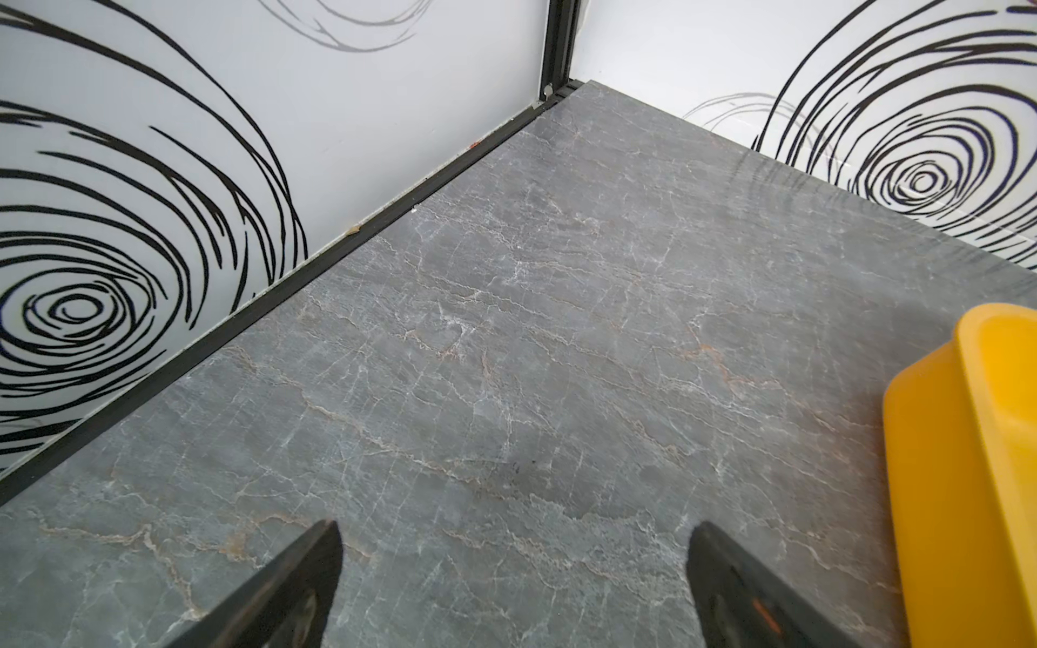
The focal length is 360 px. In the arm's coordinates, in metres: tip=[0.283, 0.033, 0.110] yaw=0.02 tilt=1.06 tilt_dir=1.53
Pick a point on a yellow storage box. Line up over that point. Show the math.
Yellow storage box: pixel (937, 449)
Where the gripper would land: (492, 559)
Error right in the picture ≈ 0.231 m
Error up in the picture ≈ 0.045 m
Picture right, in the arm's axes = (cos(yaw), sin(yaw)) = (cos(0.02), sin(0.02)) = (1.000, 0.020)
Picture up, in the arm's axes = (-sin(yaw), cos(yaw)) = (-0.020, 1.000)
Move = error right * picture right + error up * picture up = 0.231 * (1.000, 0.020) + 0.045 * (-0.020, 1.000) = (0.230, 0.050) m
New position = tip + move = (0.283, 0.033) + (0.230, 0.050) = (0.513, 0.083) m
Length of the move = sqrt(0.230^2 + 0.050^2) = 0.235 m
Lined up before moving (within 0.02 m)? 0.235 >= 0.02, so no
